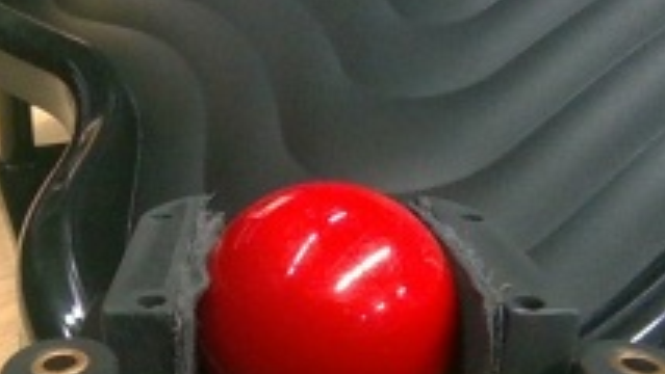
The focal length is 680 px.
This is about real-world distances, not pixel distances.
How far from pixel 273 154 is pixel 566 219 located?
0.070 metres

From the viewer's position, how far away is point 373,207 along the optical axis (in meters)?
0.090

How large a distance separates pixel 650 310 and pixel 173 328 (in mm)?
80

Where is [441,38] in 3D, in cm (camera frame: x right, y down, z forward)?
(2.9, -4.0, 19.3)

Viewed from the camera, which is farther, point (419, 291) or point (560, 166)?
point (560, 166)

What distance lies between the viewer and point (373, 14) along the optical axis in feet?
0.671

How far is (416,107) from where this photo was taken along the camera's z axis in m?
0.177

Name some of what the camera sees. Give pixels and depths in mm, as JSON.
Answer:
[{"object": "red ball", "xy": [329, 313], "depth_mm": 78}]

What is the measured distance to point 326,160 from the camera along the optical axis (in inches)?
6.66

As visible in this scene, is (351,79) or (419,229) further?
(351,79)

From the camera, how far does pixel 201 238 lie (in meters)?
0.094

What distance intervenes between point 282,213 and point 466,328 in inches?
1.07

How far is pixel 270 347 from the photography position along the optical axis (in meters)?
0.078

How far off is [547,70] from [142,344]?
139 millimetres

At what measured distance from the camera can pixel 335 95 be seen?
7.24 inches

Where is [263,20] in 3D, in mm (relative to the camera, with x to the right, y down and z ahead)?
(-22, -51, 210)

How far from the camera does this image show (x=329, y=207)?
89 millimetres
